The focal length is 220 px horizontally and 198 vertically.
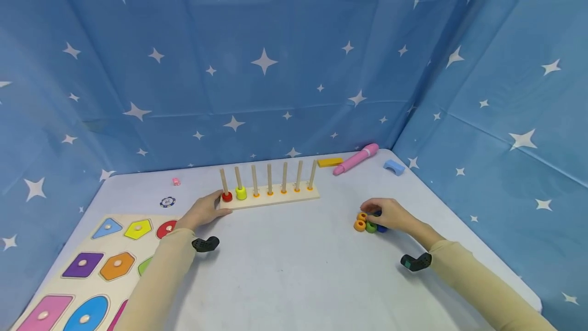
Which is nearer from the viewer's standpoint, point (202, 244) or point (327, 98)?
point (202, 244)

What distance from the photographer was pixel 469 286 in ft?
1.23

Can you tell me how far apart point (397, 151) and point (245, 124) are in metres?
0.59

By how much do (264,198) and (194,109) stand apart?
1.087 ft

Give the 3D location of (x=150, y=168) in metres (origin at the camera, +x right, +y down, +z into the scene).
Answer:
(-0.455, 0.011, 0.703)

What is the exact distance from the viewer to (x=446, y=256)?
40.5cm

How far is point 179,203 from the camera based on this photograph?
615 mm

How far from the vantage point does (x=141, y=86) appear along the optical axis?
1.659ft

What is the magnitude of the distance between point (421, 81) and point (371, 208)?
46.8 cm

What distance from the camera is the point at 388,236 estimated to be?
549 millimetres

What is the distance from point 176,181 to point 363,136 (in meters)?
0.66

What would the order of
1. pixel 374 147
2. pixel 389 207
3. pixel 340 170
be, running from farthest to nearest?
pixel 374 147 > pixel 340 170 > pixel 389 207

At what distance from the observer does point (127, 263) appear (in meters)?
0.47

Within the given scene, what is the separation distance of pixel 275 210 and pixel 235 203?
11.4 cm

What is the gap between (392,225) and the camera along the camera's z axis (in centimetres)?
49.6

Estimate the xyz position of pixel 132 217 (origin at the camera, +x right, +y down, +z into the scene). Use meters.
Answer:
(-0.410, 0.150, 0.560)

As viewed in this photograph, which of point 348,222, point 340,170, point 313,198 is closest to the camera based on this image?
point 348,222

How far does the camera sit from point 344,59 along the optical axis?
1.863 feet

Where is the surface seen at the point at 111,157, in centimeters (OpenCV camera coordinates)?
(-52.4, -2.6, 63.3)

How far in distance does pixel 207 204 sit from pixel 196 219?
0.208 ft

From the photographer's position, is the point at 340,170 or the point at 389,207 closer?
the point at 389,207

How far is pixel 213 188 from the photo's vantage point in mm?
680

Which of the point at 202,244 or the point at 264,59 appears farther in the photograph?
the point at 264,59
